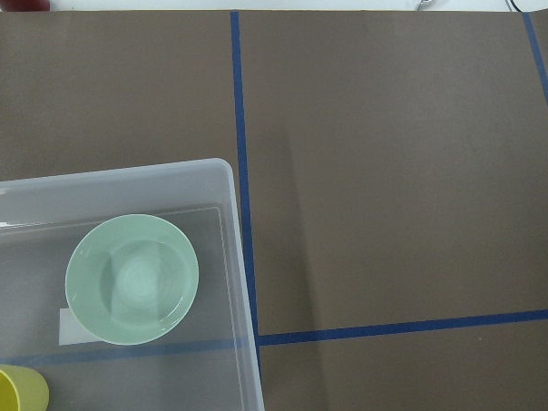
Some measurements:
Query: Quick one: depth of the point at column 239, row 166? Measure in inches. Answer in a sentence.
Result: From the viewpoint of this photo, the point at column 239, row 166 is 18.8 inches away.
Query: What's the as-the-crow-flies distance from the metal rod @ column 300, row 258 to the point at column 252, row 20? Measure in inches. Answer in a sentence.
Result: I can't see the metal rod here.
Query: Distance between the green bowl @ column 132, row 279 and the point at column 430, row 255 please
Measure in inches. Answer in a sentence.
Result: The segment joining the green bowl @ column 132, row 279 and the point at column 430, row 255 has a length of 12.6 inches.
